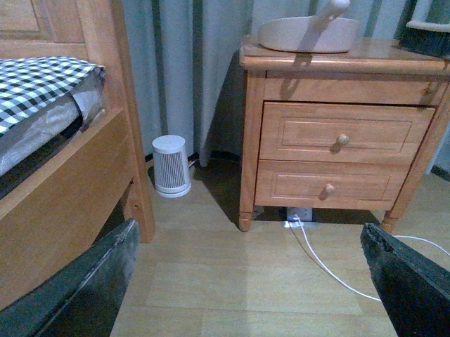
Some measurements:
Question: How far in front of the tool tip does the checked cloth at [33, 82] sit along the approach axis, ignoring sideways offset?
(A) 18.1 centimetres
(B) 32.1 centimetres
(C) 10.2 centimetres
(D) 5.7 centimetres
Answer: B

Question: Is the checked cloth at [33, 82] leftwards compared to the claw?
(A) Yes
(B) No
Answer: A

